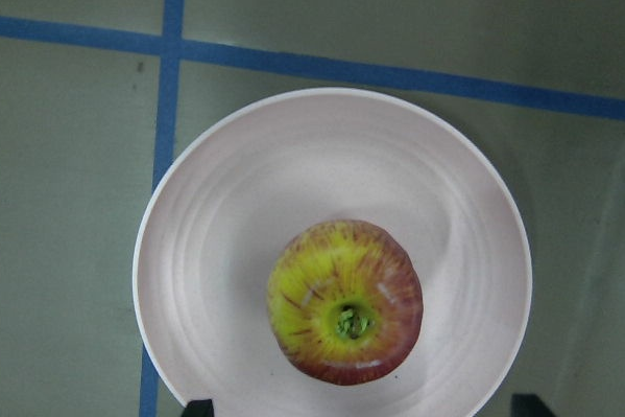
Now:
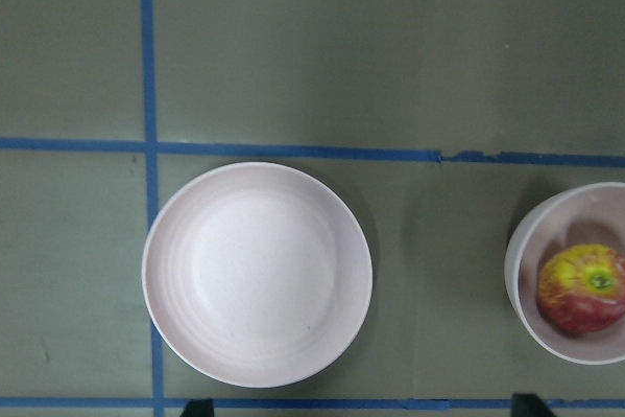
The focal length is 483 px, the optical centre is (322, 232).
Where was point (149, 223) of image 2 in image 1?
[156, 179]
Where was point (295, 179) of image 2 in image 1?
[418, 131]
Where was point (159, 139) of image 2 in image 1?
[183, 35]
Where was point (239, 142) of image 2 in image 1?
[323, 56]
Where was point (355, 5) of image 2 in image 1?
out of view
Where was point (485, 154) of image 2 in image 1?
out of view
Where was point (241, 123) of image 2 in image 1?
[331, 22]
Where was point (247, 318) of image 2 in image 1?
hidden
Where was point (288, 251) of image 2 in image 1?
hidden
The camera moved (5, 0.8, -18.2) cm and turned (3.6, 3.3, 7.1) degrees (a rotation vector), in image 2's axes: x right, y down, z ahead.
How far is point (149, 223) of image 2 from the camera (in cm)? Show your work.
Match in image 1: (156, 179)
Lens distortion: small
Without the rotation = (156, 179) rotated by (-3.6, -3.3, -7.1) degrees = (121, 232)
Parallax in x = 121 − 149 = -28 px
Pixels from centre = 121 − 322 = -201 px
Depth = (focal length × move right − pixels from centre × move ahead) ÷ parallax = (483 × 5 − (-201) × (-18.2)) ÷ (-28) = (2415 − 3658.2) ÷ (-28) = -1243.2 ÷ (-28) = 44.4 cm
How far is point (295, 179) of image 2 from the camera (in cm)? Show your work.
Match in image 1: (418, 131)
Lens distortion: small
Without the rotation = (418, 131) rotated by (-3.6, -3.3, -7.1) degrees = (377, 154)
Parallax in x = 377 − 295 = 82 px
Pixels from centre = 377 − 322 = 55 px
Depth = (focal length × move right − pixels from centre × move ahead) ÷ parallax = (483 × 5 − 55 × (-18.2)) ÷ 82 = (2415 − (-1001)) ÷ 82 = 3416 ÷ 82 = 41.7 cm
